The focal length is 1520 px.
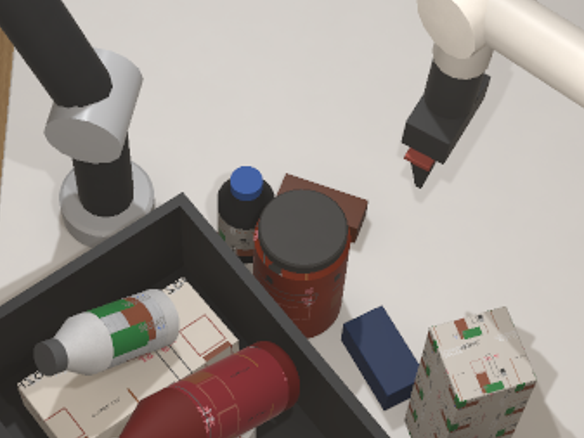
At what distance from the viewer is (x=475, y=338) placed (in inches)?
48.27

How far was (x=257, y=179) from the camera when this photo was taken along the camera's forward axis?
55.00 inches

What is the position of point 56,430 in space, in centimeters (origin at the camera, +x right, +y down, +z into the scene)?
(-20.7, 18.6, 133.7)

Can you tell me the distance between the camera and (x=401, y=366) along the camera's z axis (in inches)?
54.85

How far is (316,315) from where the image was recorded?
1.399 meters

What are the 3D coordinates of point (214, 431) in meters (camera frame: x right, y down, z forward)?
(-0.065, 0.176, 1.256)

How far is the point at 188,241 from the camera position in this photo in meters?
1.413

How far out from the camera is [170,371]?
1.367 meters

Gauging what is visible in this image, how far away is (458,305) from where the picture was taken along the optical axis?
146.8 cm

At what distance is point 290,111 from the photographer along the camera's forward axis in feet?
5.155
